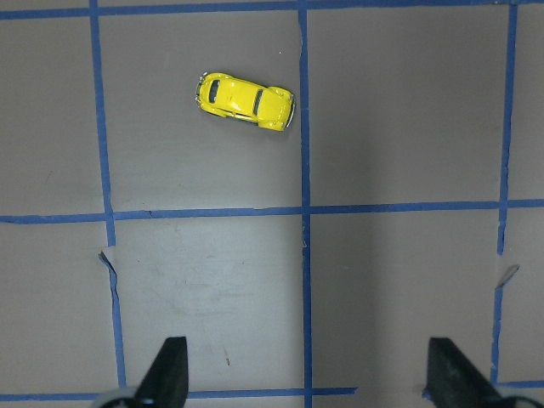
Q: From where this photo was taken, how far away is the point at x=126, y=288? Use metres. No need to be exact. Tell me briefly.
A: 0.49 m or so.
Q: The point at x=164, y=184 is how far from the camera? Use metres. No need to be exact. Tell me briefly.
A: 0.48 m from the camera.
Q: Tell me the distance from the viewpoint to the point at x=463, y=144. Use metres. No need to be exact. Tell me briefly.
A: Estimated at 0.47 m.
